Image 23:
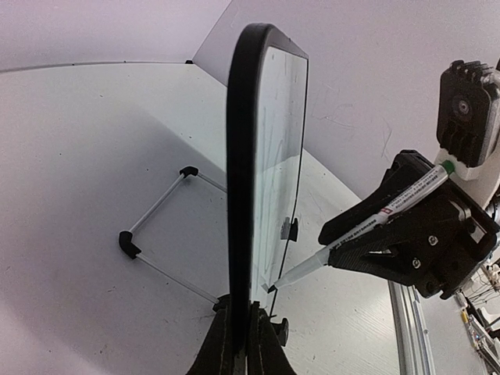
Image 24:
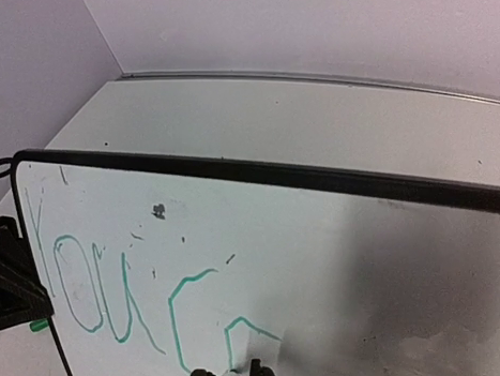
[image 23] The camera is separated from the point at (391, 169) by 17.3 cm.
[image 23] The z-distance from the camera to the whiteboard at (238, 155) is 5.6 cm.
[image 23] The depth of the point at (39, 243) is 16.0 cm.
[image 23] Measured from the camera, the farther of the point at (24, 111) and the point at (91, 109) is the point at (91, 109).
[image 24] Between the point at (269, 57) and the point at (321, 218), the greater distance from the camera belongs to the point at (269, 57).
